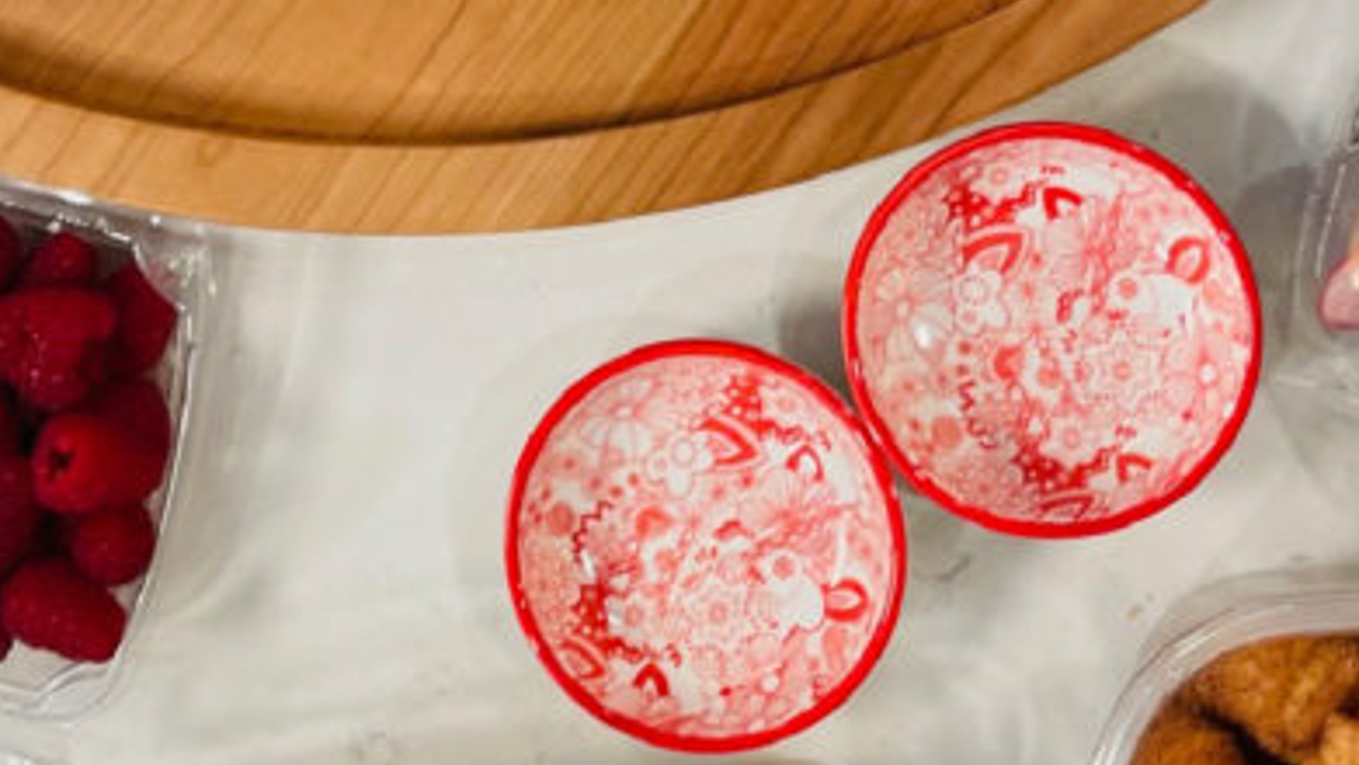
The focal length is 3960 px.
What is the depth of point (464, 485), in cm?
79.1
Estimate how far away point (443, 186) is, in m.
0.68
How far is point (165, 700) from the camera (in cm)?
79.7
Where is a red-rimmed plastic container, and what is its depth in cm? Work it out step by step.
Position in the image: (703, 547)
Edge pixels: (616, 359), (790, 735)
Size in the image = sqrt((790 - 616)^2 + (735 - 359)^2) = 414 px
True size ≈ 7.9 cm
Distance = focal length * true size / size in the image = 3960 * 7.9 / 414 = 75.6 cm
